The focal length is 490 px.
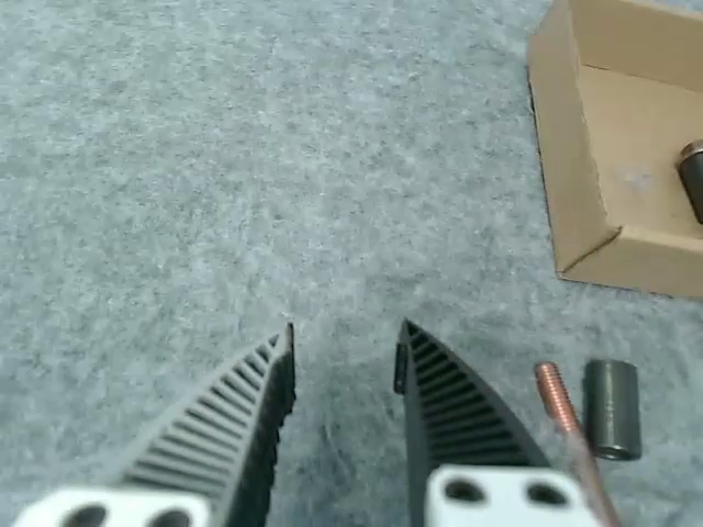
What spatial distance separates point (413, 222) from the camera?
0.679 ft

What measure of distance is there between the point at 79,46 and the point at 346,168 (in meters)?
0.130

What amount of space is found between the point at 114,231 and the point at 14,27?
11.9 cm

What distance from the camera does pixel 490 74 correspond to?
26.0 centimetres

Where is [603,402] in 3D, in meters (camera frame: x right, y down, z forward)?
(0.092, 0.049, 0.181)

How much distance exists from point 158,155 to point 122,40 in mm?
67

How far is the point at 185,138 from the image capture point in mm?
205

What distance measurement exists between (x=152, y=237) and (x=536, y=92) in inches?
7.92

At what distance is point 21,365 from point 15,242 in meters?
0.044

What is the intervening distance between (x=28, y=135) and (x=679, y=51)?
32.9 centimetres

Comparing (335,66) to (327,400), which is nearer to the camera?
(327,400)

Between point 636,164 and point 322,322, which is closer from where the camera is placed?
point 322,322

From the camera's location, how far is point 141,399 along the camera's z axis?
0.164 meters

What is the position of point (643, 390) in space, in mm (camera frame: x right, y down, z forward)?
(113, 48, 192)

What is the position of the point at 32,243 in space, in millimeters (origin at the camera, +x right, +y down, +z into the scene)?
(-113, -8, 176)

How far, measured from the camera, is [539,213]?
0.735 feet

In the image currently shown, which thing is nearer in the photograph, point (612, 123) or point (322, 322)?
point (322, 322)

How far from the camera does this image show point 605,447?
175 millimetres

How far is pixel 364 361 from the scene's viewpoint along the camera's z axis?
0.180 meters

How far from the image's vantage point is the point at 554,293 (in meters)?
0.207

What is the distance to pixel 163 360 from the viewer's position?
0.169m
